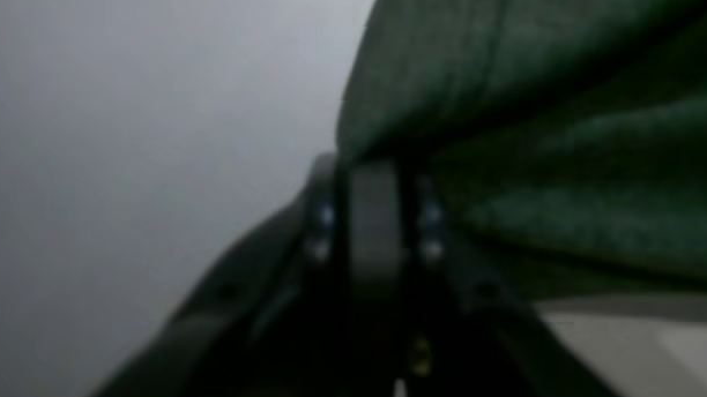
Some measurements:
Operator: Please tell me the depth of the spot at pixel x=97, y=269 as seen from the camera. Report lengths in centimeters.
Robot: The depth is 26.0 centimeters.
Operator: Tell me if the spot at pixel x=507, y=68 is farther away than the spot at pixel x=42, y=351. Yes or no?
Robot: no
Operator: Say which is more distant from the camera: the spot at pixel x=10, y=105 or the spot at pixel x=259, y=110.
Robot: The spot at pixel x=10, y=105 is more distant.
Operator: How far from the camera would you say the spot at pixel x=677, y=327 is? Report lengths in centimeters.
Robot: Around 17.1 centimeters.
